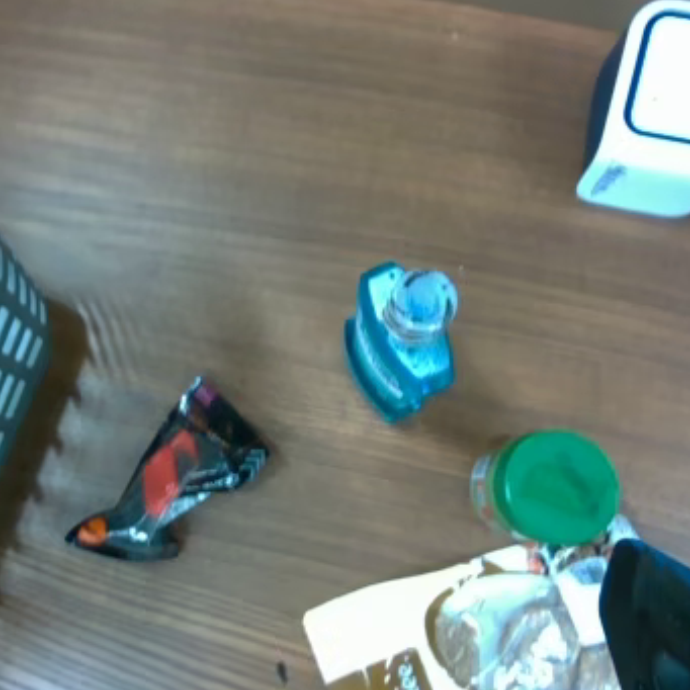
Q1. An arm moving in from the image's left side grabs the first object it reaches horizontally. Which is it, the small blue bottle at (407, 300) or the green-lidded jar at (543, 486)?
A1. the small blue bottle

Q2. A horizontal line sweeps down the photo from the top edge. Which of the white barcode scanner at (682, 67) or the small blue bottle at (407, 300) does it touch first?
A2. the white barcode scanner

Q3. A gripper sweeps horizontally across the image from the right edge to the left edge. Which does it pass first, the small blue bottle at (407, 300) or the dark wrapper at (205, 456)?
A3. the small blue bottle

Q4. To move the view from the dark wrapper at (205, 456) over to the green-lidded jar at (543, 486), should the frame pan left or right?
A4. right

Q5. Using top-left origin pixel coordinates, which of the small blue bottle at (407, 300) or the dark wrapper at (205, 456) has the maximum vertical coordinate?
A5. the dark wrapper

